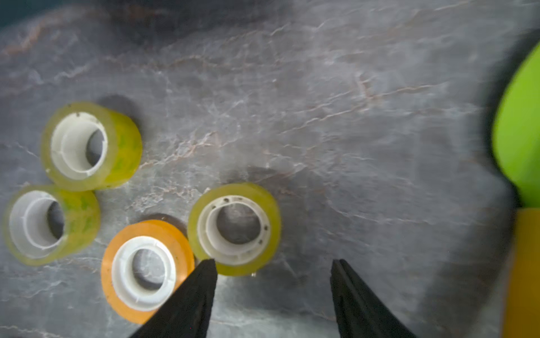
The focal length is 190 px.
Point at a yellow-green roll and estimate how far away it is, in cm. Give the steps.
Position in the image: (81, 119)
Opposite edges: (91, 103), (91, 189)
Size in the image = 189 - 103 = 86 px
Physical size ~ 4.6 cm
Depth = focal length * physical size / size in the image = 190 * 4.6 / 86 = 10.2 cm
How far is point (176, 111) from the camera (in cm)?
12.0
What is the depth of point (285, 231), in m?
0.112
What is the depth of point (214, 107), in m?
0.118
